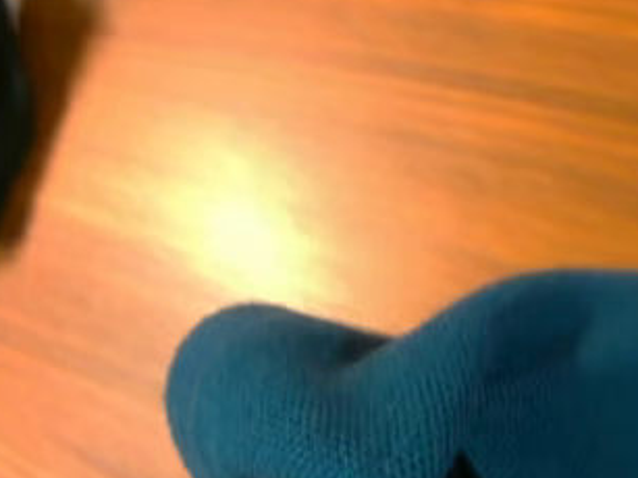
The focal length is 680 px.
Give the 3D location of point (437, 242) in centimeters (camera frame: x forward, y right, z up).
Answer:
(35.6, 6.4, -0.2)

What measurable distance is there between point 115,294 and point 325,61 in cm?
19.1

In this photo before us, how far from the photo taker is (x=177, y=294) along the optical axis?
1.338ft

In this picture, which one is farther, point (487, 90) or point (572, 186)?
point (487, 90)

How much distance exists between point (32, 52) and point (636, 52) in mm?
434

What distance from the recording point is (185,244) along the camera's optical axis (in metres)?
0.418

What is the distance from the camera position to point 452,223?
1.169 feet

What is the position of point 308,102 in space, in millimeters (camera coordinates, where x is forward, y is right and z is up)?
(421, -5, 85)

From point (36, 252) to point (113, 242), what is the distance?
5.8 cm

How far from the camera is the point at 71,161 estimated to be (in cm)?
47.8

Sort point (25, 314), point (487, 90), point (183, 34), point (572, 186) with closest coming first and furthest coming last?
point (572, 186) → point (487, 90) → point (25, 314) → point (183, 34)

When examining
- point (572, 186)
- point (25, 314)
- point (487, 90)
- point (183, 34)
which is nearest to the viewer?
point (572, 186)

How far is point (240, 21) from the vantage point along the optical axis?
46.8cm

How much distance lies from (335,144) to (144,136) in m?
0.138

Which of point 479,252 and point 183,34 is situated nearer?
point 479,252

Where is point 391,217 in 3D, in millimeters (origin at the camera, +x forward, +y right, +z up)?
(372, 41, 12)

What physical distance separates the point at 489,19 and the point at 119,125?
0.255 meters

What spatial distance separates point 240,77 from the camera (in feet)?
1.471

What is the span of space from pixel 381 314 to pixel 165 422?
0.432ft

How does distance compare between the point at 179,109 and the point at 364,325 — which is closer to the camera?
the point at 364,325

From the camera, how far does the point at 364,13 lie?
1.408ft

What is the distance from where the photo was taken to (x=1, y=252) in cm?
47.2

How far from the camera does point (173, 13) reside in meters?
0.494
